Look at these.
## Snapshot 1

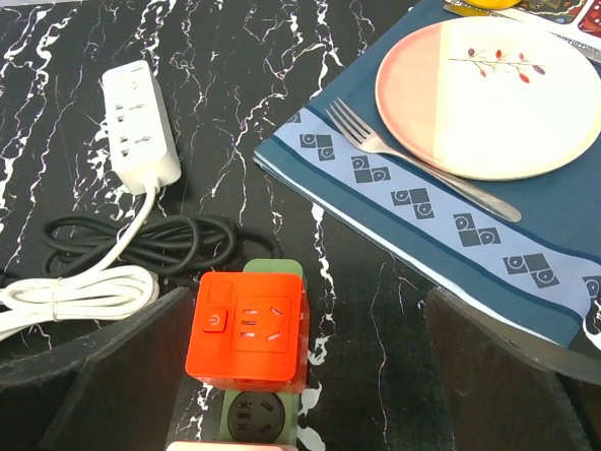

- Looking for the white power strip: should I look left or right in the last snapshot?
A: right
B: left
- B
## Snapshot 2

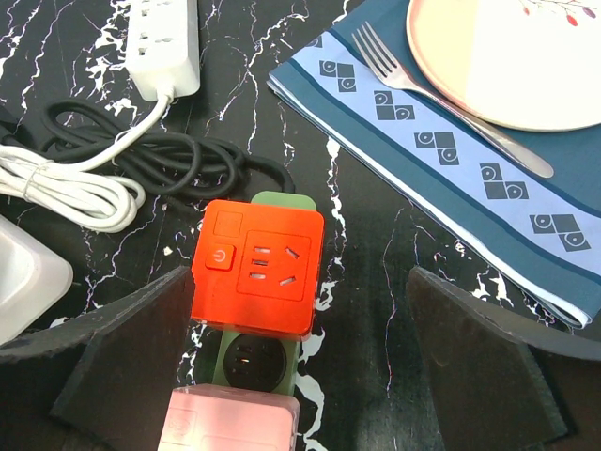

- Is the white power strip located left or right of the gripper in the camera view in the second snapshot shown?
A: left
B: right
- A
